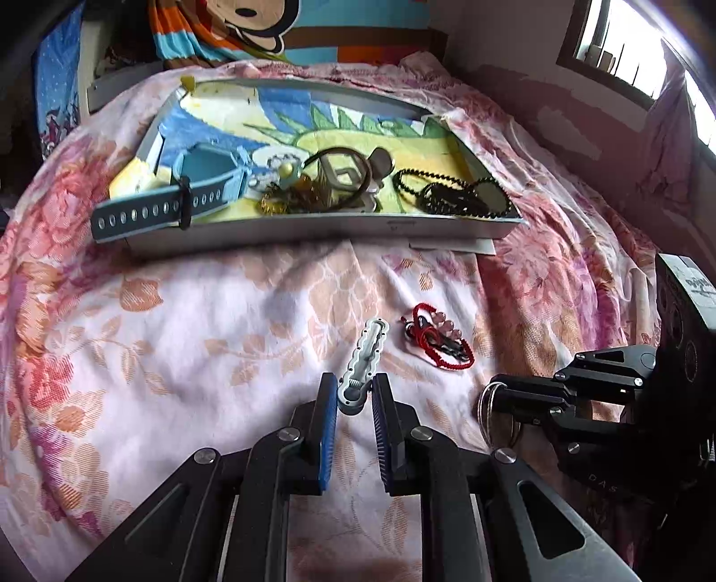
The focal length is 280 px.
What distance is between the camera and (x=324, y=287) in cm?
15.7

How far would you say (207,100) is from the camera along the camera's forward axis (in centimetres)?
21.5

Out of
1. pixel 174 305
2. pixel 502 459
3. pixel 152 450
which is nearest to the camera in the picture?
pixel 502 459

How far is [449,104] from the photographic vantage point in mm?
836

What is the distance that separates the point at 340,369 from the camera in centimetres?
14.3

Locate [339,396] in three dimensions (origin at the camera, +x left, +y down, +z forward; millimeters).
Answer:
(6, 37, 118)

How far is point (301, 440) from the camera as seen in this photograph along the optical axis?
76mm

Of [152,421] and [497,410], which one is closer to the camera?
[152,421]

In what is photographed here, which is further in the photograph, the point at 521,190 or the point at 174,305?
the point at 521,190

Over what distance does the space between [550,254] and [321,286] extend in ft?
0.777

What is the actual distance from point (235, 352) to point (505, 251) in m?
0.267

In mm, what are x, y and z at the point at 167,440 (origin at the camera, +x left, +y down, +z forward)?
(83, 57, 93)

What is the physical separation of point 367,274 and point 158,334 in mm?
131

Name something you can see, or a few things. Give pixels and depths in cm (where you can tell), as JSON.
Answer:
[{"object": "white hair clip", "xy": [364, 365], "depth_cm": 13.1}, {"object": "open tray", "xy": [313, 228], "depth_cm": 16.8}, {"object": "floral bedspread", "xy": [178, 357], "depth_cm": 11.6}, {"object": "black bead chain", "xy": [451, 192]}, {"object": "blue watch", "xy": [197, 187], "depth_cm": 11.2}]

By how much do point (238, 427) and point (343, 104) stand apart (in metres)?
0.378

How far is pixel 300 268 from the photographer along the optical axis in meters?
0.164

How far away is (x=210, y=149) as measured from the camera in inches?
5.44

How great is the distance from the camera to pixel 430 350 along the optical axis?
162mm
